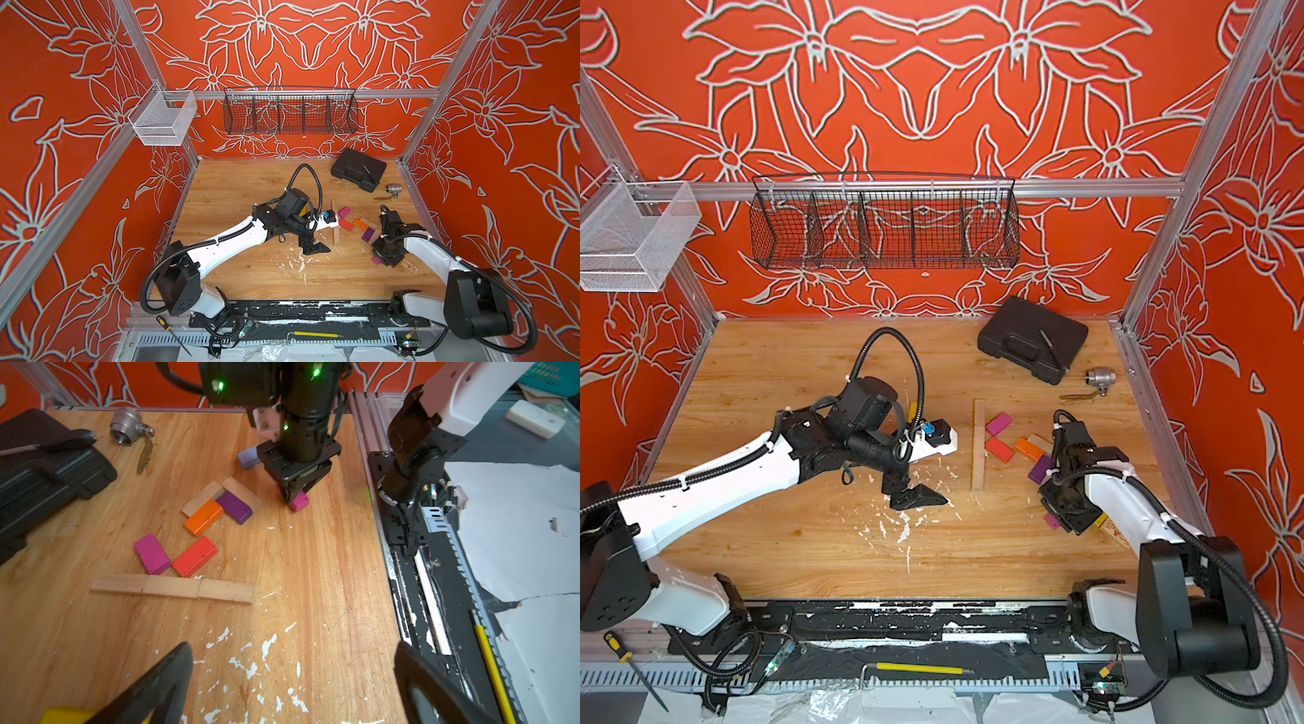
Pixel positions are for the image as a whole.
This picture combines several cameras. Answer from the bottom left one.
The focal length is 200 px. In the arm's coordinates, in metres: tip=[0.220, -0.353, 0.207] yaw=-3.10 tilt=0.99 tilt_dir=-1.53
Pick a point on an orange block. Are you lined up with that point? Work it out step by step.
Orange block: at (204, 517)
Where the gripper would land if it went straight down: (294, 657)
Offset right in the picture ≈ -0.147 m
Offset up in the picture ≈ 0.190 m
Picture right, in the arm's axes = (cos(yaw), sin(yaw)) = (cos(-3.10), sin(-3.10)) = (-0.999, -0.042)
Picture up, in the arm's axes = (-sin(yaw), cos(yaw)) = (0.042, -0.999)
Move = offset right · picture right + offset up · picture up = -0.147 · (-0.999, -0.042) + 0.190 · (0.042, -0.999) = (0.155, -0.184) m
New position = tip + move = (0.220, -0.353) + (0.155, -0.184) = (0.375, -0.537) m
Length of the move = √(0.155² + (-0.184)²) = 0.241 m
Lined up (within 0.02 m)? 0.241 ≥ 0.02, so no
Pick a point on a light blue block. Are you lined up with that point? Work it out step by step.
Light blue block: at (247, 457)
Where the gripper would land if it went straight down: (294, 657)
Offset right in the picture ≈ -0.090 m
Offset up in the picture ≈ 0.323 m
Picture right, in the arm's axes = (cos(yaw), sin(yaw)) = (cos(-3.10), sin(-3.10)) = (-0.999, -0.042)
Picture up, in the arm's axes = (-sin(yaw), cos(yaw)) = (0.042, -0.999)
Move = offset right · picture right + offset up · picture up = -0.090 · (-0.999, -0.042) + 0.323 · (0.042, -0.999) = (0.103, -0.319) m
New position = tip + move = (0.220, -0.353) + (0.103, -0.319) = (0.323, -0.672) m
Length of the move = √(0.103² + (-0.319)²) = 0.335 m
Lined up (within 0.02 m)? 0.335 ≥ 0.02, so no
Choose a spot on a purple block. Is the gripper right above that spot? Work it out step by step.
Purple block: at (234, 506)
Where the gripper would land if it went straight down: (294, 657)
Offset right in the picture ≈ -0.099 m
Offset up in the picture ≈ 0.211 m
Picture right, in the arm's axes = (cos(yaw), sin(yaw)) = (cos(-3.10), sin(-3.10)) = (-0.999, -0.042)
Picture up, in the arm's axes = (-sin(yaw), cos(yaw)) = (0.042, -0.999)
Move = offset right · picture right + offset up · picture up = -0.099 · (-0.999, -0.042) + 0.211 · (0.042, -0.999) = (0.108, -0.207) m
New position = tip + move = (0.220, -0.353) + (0.108, -0.207) = (0.328, -0.560) m
Length of the move = √(0.108² + (-0.207)²) = 0.233 m
Lined up (within 0.02 m)? 0.233 ≥ 0.02, so no
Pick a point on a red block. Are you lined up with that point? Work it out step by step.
Red block: at (194, 555)
Where the gripper would land if it went straight down: (294, 657)
Offset right in the picture ≈ -0.148 m
Offset up in the picture ≈ 0.125 m
Picture right, in the arm's axes = (cos(yaw), sin(yaw)) = (cos(-3.10), sin(-3.10)) = (-0.999, -0.042)
Picture up, in the arm's axes = (-sin(yaw), cos(yaw)) = (0.042, -0.999)
Move = offset right · picture right + offset up · picture up = -0.148 · (-0.999, -0.042) + 0.125 · (0.042, -0.999) = (0.153, -0.119) m
New position = tip + move = (0.220, -0.353) + (0.153, -0.119) = (0.373, -0.472) m
Length of the move = √(0.153² + (-0.119)²) = 0.194 m
Lined up (within 0.02 m)? 0.194 ≥ 0.02, so no
